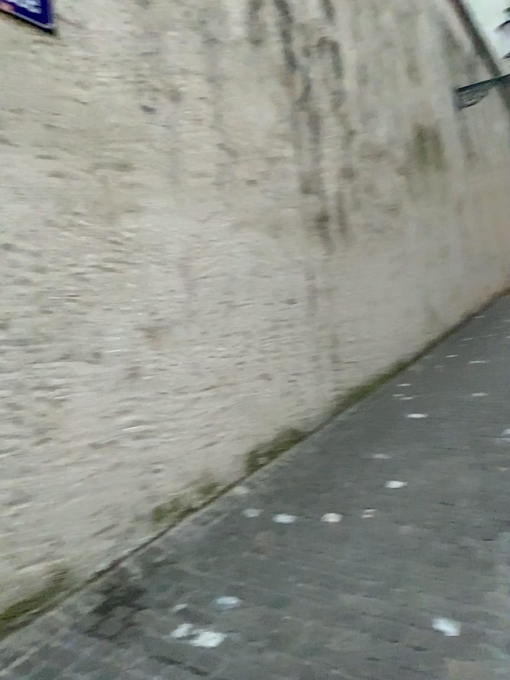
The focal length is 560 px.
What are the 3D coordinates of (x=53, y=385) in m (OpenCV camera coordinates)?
(-0.85, 0.22, 2.38)

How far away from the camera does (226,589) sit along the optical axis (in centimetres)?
238

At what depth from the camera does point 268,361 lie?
375 centimetres

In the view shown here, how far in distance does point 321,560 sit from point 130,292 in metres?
1.56

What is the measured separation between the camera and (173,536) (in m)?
2.83

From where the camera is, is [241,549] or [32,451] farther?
[241,549]

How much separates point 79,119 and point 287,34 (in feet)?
7.70

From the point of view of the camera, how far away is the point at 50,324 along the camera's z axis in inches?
94.6

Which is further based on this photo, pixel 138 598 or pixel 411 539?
pixel 411 539

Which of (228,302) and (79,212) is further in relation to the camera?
(228,302)

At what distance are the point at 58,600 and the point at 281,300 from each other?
2336mm

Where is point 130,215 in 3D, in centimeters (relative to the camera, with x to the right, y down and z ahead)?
(-62, -59, 285)

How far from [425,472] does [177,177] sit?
2270 millimetres

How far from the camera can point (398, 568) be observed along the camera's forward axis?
2.45m

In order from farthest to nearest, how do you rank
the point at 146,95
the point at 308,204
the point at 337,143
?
the point at 337,143
the point at 308,204
the point at 146,95

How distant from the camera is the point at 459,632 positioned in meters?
2.04

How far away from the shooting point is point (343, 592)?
7.58 feet

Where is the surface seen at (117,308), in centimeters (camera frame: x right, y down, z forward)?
(-66, -12, 272)

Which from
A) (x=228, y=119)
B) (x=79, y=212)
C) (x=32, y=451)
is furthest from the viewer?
(x=228, y=119)

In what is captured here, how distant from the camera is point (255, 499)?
3.21m

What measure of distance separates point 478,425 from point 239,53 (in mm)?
3095

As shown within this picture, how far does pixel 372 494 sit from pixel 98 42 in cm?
277

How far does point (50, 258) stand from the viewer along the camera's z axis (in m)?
2.43
